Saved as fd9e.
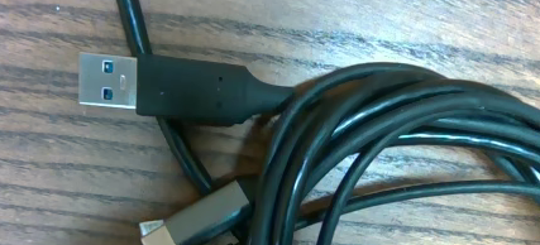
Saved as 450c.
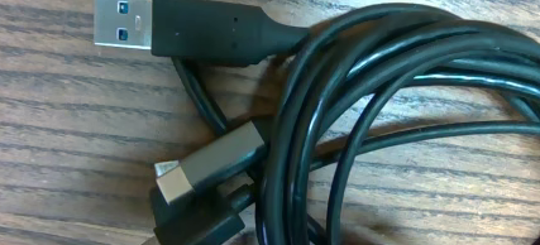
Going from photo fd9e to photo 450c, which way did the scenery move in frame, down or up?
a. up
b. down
a. up
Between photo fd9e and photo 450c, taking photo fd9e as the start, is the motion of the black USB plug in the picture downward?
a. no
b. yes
a. no
